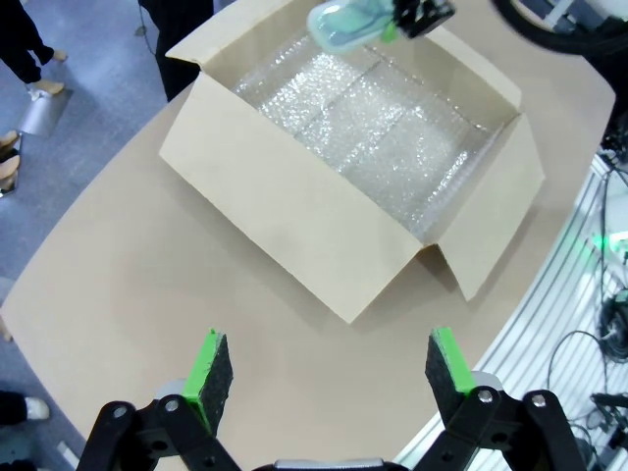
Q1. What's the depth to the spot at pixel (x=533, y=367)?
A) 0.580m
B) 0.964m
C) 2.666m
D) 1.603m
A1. A)

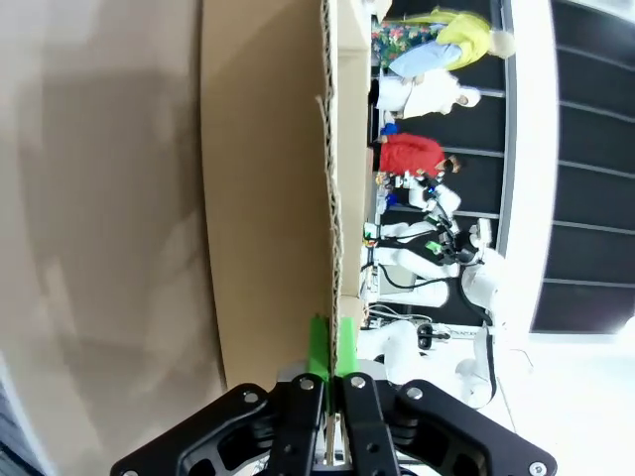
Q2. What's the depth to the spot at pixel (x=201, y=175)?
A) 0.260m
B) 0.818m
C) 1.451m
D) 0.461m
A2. A)

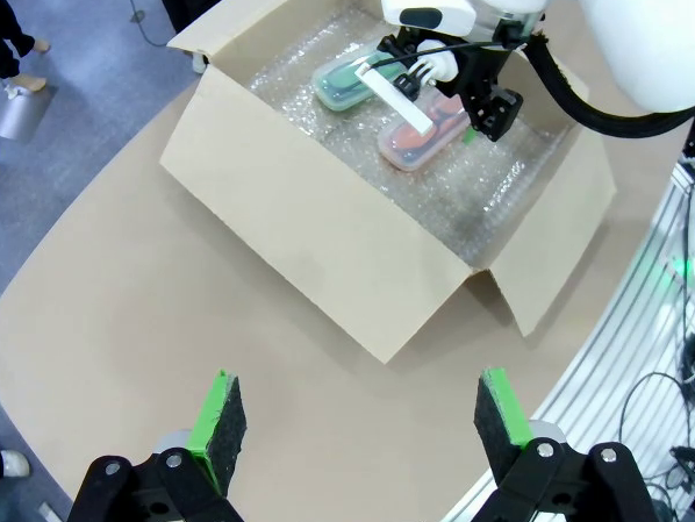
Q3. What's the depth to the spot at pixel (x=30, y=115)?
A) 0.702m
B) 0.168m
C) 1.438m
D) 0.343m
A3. C)

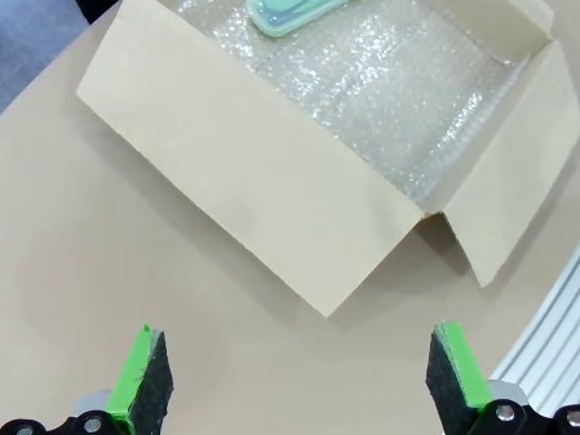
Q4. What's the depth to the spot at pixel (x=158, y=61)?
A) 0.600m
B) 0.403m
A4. B)

